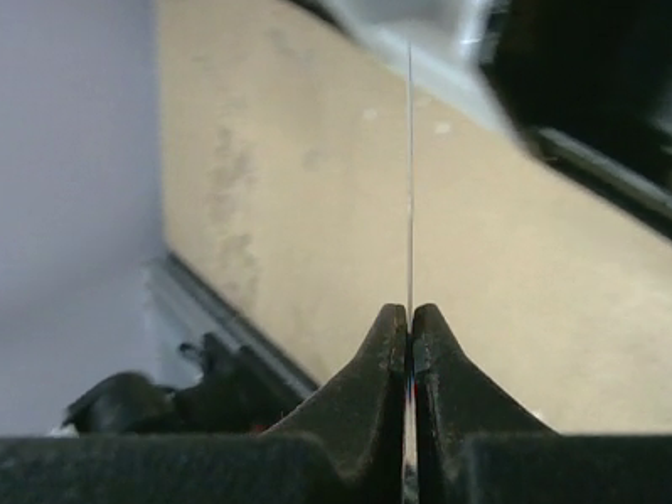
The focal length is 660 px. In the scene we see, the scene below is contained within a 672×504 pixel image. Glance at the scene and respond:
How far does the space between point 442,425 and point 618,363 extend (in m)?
0.24

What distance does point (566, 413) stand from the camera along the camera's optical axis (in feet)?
1.05

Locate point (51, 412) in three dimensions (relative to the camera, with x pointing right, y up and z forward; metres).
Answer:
(-0.356, -0.202, 0.879)

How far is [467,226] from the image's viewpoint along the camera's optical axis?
0.36m

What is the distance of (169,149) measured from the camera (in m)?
0.76

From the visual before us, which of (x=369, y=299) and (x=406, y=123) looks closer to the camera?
(x=406, y=123)

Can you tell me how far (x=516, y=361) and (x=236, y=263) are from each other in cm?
36.1

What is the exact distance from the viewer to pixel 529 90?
0.24m

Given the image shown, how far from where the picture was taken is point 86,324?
0.86 meters

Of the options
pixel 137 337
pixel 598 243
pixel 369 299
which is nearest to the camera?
pixel 598 243

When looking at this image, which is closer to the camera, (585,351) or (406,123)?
(585,351)

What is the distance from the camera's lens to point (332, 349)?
51.6 cm

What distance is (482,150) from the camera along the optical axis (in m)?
0.34

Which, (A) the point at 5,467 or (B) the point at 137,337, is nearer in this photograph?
(A) the point at 5,467

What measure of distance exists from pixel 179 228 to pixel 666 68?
2.016 feet

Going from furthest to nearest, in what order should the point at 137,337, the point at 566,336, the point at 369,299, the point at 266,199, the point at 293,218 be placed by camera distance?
the point at 137,337 → the point at 266,199 → the point at 293,218 → the point at 369,299 → the point at 566,336

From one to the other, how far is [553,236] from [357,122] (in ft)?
0.57

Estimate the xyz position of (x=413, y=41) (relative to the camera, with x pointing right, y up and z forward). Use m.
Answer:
(0.038, 0.102, 0.316)

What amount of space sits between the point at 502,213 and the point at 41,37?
1.877 feet

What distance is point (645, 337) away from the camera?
0.898ft

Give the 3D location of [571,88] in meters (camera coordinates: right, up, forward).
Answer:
(0.093, 0.065, 0.251)

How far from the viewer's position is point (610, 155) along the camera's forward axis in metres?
0.23

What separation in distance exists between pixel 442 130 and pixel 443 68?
0.245ft
